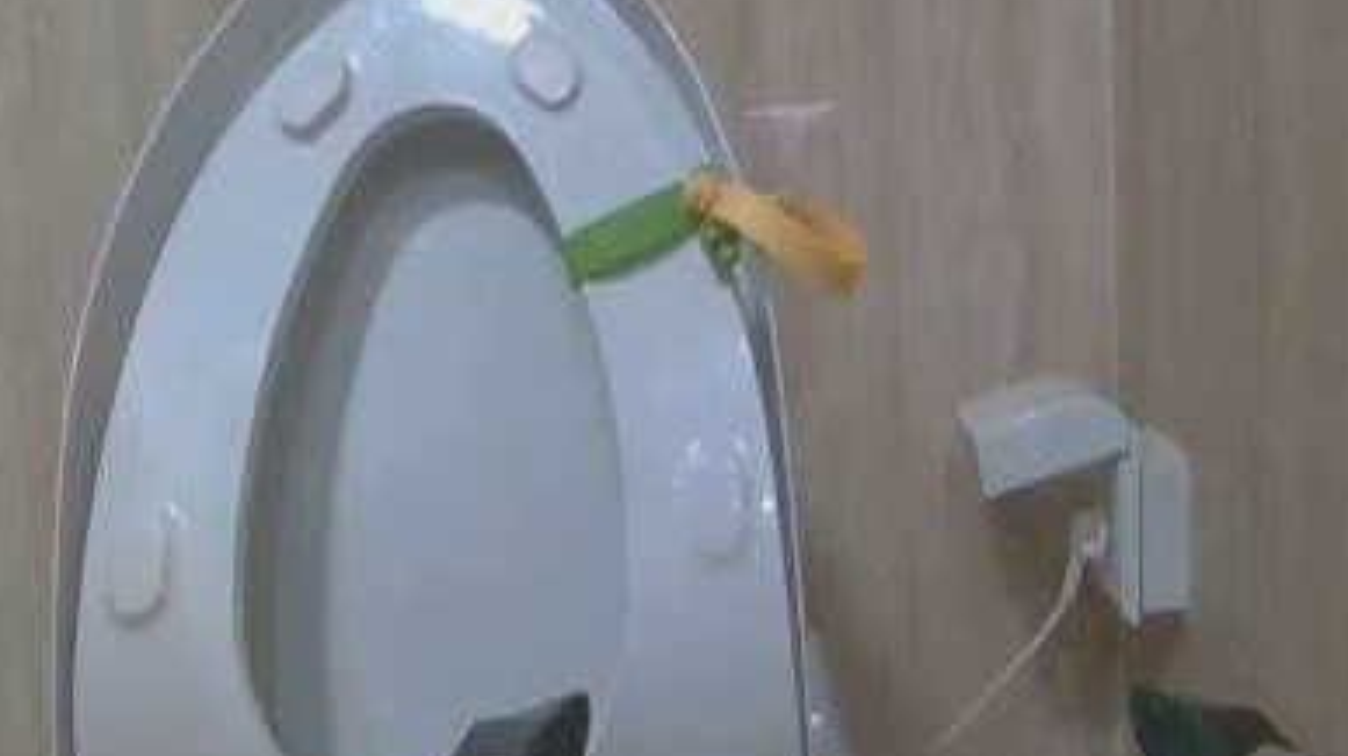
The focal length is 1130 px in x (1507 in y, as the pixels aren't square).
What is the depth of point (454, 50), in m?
0.634
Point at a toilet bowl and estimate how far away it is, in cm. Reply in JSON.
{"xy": [405, 486], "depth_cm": 64.4}
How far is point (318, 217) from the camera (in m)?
0.612
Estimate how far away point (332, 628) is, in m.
0.638
